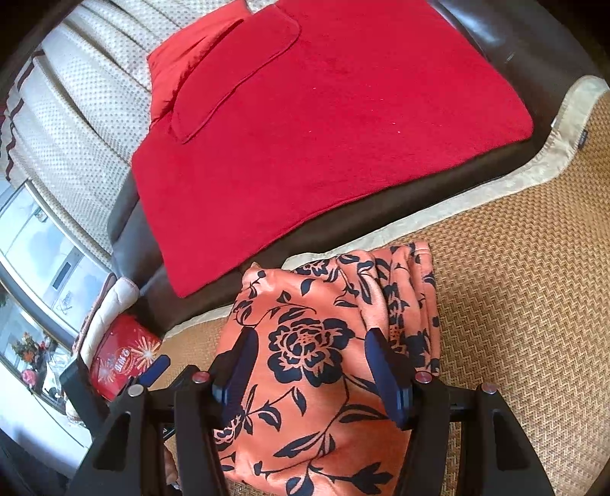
- Compare the depth of the garment at (317, 382) and the red printed box at (118, 355). Which is farther?
= red printed box
- Compute the depth of the spot at pixel (417, 131) in camera coordinates. Give it in millimeters. Digits only.
= 267
- Taking 1000mm as the threshold, is the spot at pixel (222, 310) beyond it from the camera? Write 1 for yes and 0 for no.
= 0
- Is it the case that the spot at pixel (408, 159) lies farther from the camera than the spot at pixel (382, 208)? Write 1 for yes and 0 for no.
= 0
- Estimate the distance between the camera and the spot at pixel (153, 398). Give it in millimeters. Digits only.
= 63
